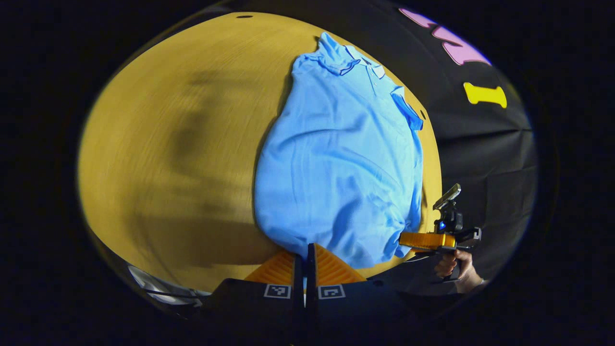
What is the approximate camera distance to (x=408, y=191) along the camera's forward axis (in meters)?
0.265

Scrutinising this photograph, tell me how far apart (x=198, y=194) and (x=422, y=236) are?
34.2 cm

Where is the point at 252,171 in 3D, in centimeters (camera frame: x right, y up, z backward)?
(-4.9, 0.6, -13.4)

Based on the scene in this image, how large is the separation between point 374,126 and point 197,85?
0.270m

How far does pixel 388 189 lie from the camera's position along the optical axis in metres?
0.225

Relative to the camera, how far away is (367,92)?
0.827 feet

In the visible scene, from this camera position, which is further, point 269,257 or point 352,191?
point 352,191

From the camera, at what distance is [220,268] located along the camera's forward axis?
0.103 meters

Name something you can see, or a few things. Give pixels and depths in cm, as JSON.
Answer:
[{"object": "light blue short-sleeved polo shirt", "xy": [341, 163], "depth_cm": 18.1}]

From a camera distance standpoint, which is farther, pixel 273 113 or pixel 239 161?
pixel 273 113

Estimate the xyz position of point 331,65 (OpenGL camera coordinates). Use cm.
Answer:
(4.5, 23.0, -20.8)

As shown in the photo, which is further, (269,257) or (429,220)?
(429,220)

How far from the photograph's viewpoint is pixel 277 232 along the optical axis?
13.1cm

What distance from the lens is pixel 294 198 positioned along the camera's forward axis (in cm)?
14.7

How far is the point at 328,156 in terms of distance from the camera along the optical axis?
6.79 inches

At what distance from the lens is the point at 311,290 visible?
0.210 feet

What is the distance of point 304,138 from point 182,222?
15.4 cm

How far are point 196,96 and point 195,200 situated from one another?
0.393 ft
